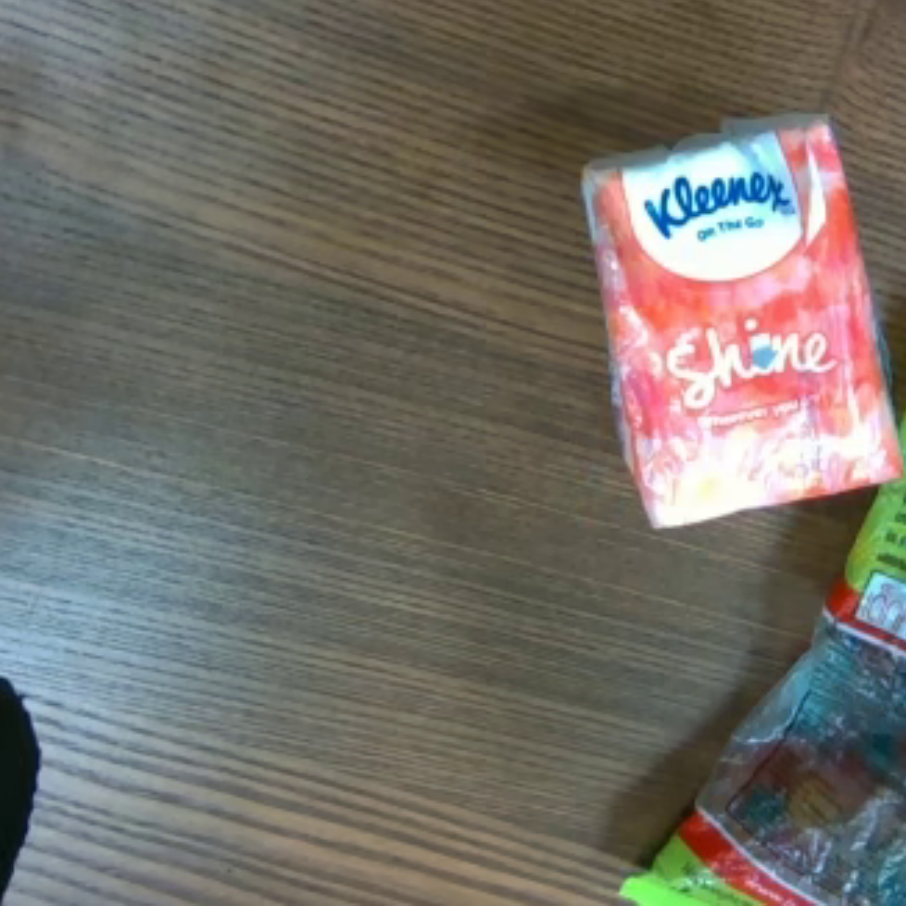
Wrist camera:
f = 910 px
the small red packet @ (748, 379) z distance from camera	18 centimetres
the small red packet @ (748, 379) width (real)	5 centimetres
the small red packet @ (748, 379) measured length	7 centimetres
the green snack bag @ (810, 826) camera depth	21 centimetres
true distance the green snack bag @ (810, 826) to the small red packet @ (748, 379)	11 centimetres
